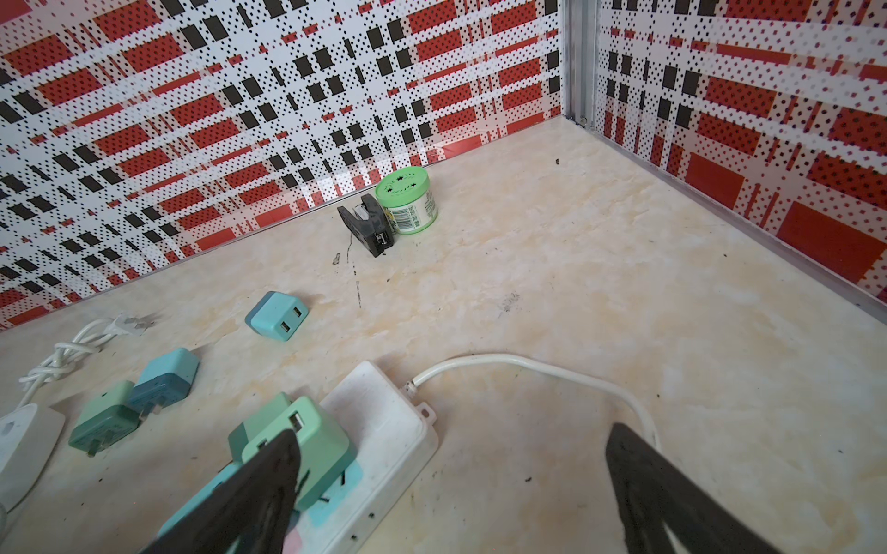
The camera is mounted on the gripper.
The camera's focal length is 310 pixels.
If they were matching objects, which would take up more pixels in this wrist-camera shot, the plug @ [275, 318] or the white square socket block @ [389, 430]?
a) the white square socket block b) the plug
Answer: a
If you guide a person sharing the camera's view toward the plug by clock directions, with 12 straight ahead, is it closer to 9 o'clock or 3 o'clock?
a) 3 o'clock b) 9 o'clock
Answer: b
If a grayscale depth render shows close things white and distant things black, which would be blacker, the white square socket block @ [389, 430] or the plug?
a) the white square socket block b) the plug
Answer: b
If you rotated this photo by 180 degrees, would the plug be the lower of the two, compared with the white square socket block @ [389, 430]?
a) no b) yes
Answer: b
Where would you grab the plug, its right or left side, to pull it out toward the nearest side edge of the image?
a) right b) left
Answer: b
